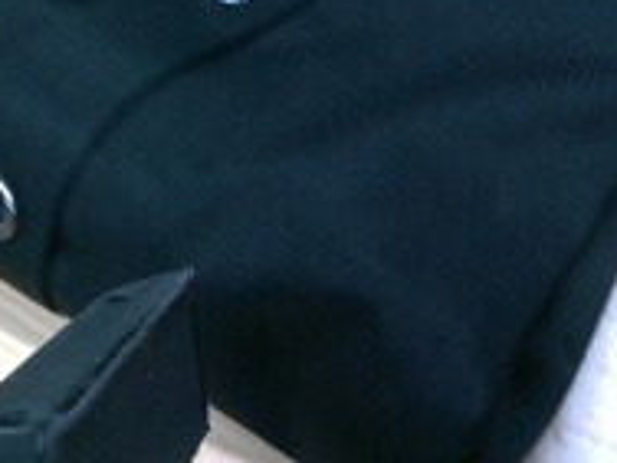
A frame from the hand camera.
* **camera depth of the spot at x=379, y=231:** 5 in
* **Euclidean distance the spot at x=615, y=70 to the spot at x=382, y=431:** 3 in
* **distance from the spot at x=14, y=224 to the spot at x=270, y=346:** 2 in
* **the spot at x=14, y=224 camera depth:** 5 in
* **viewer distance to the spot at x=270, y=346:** 5 in
